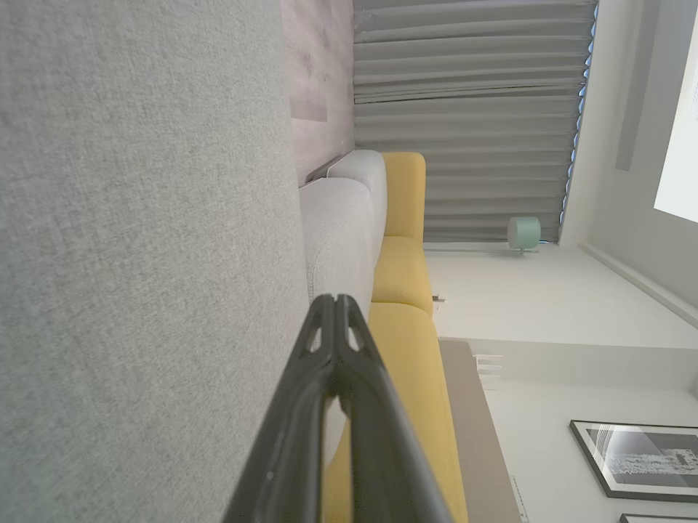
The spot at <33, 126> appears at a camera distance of 10.3 cm.
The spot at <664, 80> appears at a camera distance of 260.0 cm.
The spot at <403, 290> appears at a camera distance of 186.9 cm.
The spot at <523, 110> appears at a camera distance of 326.9 cm.
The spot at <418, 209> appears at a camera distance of 285.6 cm.
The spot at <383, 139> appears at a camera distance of 350.1 cm.
